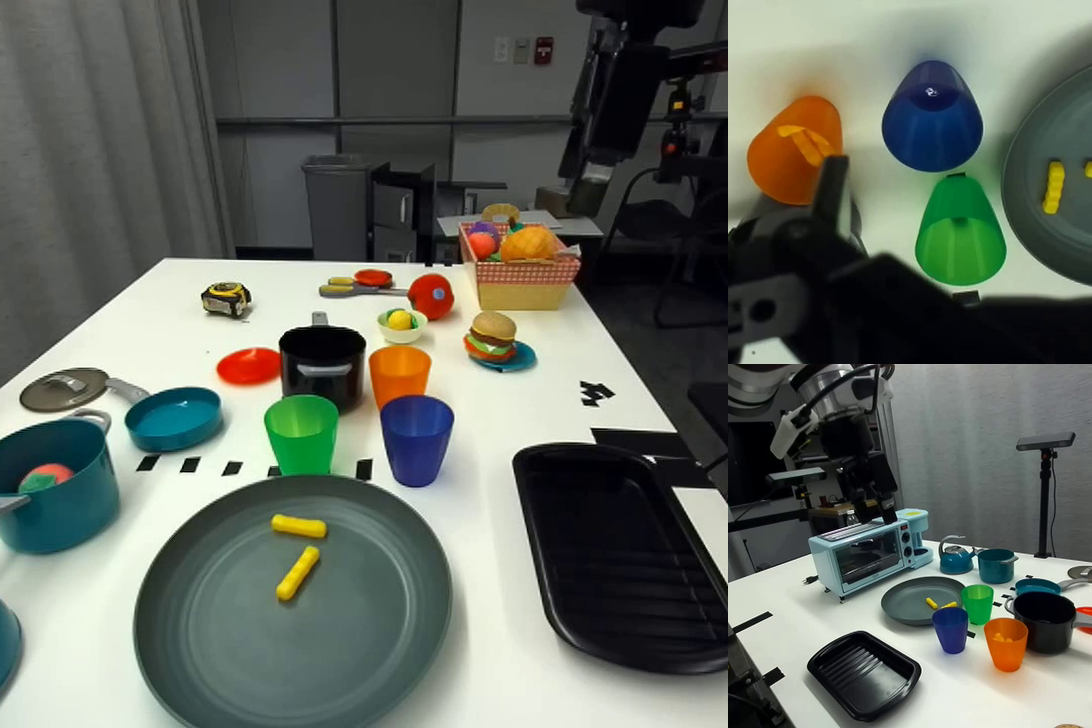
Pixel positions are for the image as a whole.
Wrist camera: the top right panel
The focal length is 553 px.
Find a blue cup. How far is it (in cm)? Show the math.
Location: (931, 121)
Edges: (904, 164), (964, 80)
Span in the image = sqrt((964 - 904)^2 + (164 - 80)^2) = 103 px
Real span: about 8.3 cm
Depth = focal length * real span / span in the image = 553 * 8.3 / 103 = 44.6 cm
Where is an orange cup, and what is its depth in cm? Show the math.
Location: (782, 164)
Edges: (765, 195), (829, 99)
Span in the image = sqrt((829 - 765)^2 + (195 - 99)^2) = 115 px
Real span: about 9.9 cm
Depth = focal length * real span / span in the image = 553 * 9.9 / 115 = 47.6 cm
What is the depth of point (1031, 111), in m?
0.46
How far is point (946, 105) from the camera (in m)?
0.50
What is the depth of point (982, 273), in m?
0.49
